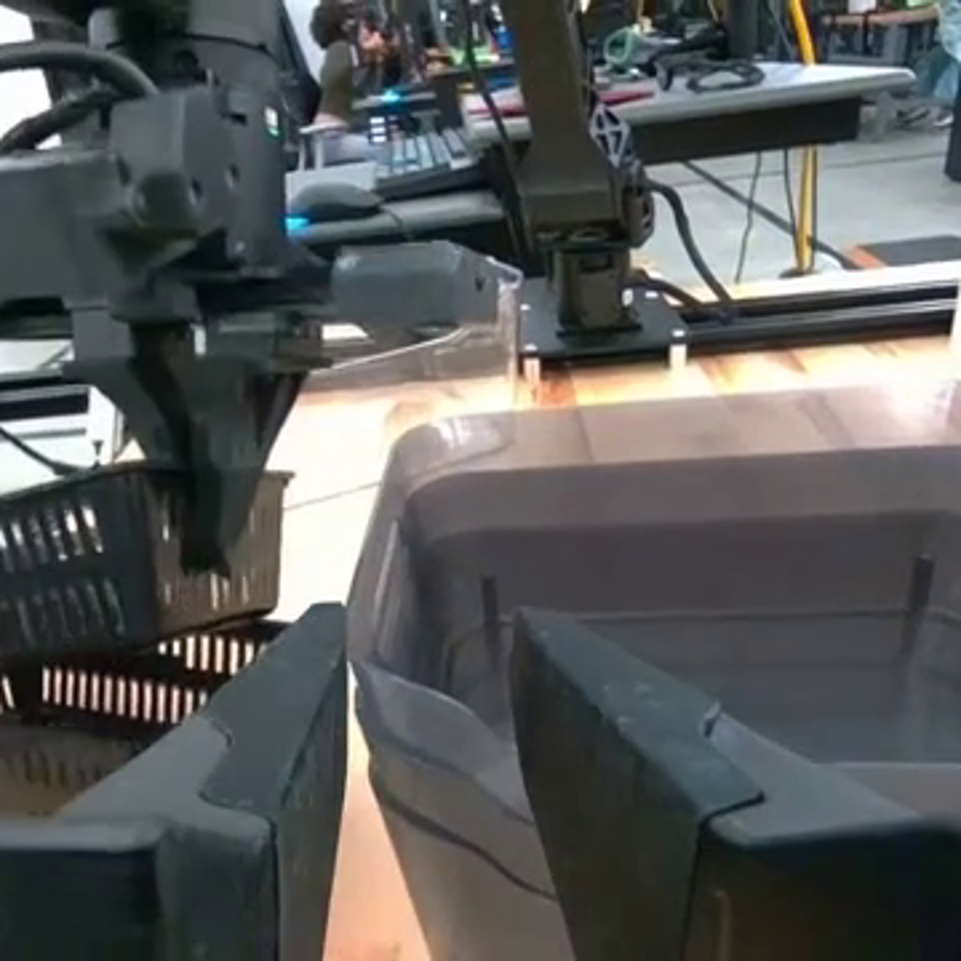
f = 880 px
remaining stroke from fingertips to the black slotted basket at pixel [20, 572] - 0.16 m
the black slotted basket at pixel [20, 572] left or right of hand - left
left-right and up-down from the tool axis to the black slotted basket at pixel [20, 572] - left 0.12 m, down 0.07 m
